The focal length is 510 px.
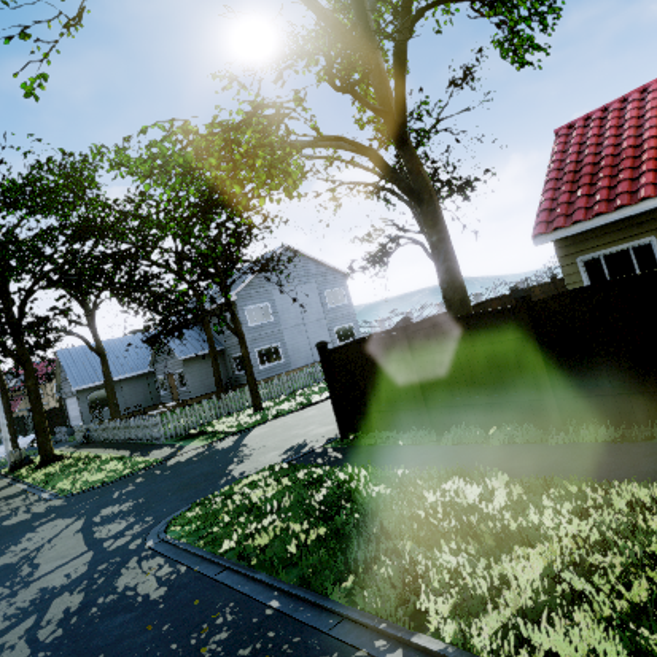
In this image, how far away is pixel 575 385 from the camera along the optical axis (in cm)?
749

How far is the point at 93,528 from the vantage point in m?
11.4

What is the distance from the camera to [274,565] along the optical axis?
6.50 metres

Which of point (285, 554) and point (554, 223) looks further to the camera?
point (554, 223)

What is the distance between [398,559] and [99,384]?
4014cm

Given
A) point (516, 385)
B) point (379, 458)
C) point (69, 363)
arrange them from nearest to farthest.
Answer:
point (516, 385) < point (379, 458) < point (69, 363)

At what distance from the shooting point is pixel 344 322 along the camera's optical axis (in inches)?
1610

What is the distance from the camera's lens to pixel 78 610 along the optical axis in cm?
729

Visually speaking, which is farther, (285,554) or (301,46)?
(301,46)

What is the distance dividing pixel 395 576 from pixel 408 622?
773 millimetres

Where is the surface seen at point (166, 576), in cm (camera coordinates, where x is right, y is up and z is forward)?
(-210, -325, 747)

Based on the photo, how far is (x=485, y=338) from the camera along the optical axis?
8574 mm

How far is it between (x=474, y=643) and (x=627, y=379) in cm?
446

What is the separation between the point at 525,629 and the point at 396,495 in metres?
3.17

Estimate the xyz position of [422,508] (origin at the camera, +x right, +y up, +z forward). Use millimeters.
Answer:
(1194, -2166, 6440)

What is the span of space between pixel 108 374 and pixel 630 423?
3311 cm

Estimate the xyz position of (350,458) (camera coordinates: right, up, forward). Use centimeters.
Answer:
(51, -251, 1042)

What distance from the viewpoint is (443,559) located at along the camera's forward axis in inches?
205

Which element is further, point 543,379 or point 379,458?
point 379,458

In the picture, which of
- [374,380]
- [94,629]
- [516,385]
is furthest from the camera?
[374,380]

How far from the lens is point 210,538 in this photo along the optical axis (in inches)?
328

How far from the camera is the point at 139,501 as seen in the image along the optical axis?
1257 centimetres

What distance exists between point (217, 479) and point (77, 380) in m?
32.7
